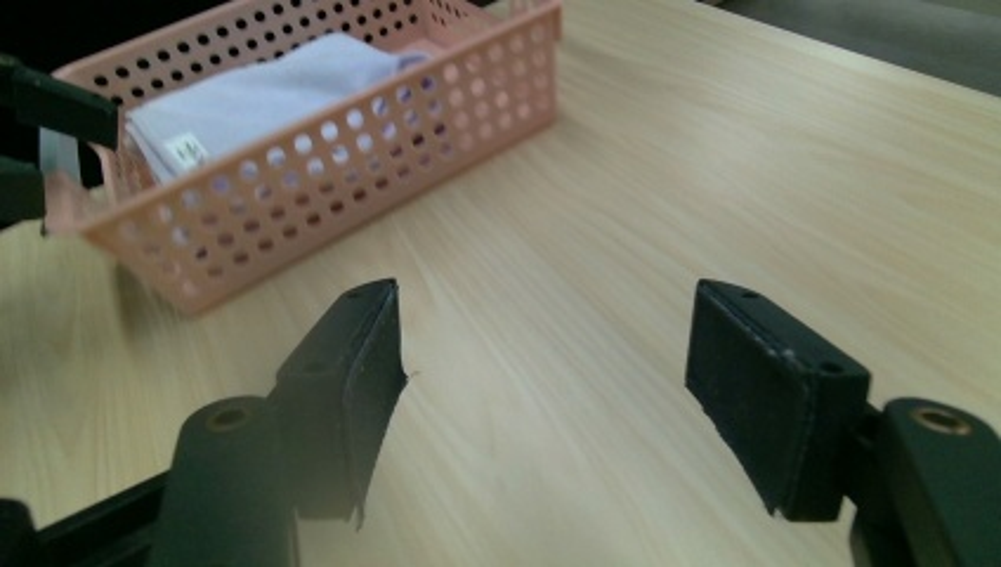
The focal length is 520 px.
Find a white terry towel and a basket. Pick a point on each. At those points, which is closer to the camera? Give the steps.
White terry towel: at (204, 121), depth ~ 35.1 cm
Basket: at (204, 232), depth ~ 26.6 cm
Comparison: 26.6 < 35.1
Closer: basket
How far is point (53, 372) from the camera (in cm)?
28.8
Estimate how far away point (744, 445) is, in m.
0.083
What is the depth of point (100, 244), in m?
0.244
